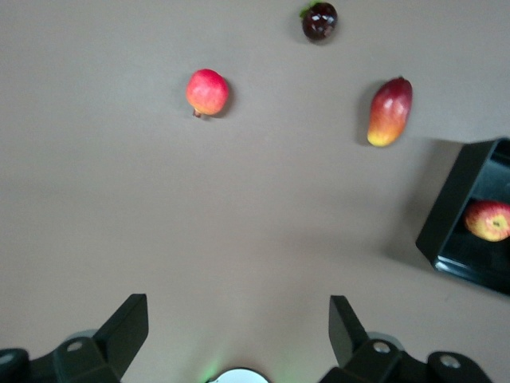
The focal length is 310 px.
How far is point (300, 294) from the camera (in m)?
0.667
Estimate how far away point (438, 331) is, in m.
0.654
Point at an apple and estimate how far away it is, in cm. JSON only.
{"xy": [486, 217], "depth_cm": 53.8}
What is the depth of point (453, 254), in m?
0.620
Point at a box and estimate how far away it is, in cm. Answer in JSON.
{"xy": [479, 175], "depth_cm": 49.2}
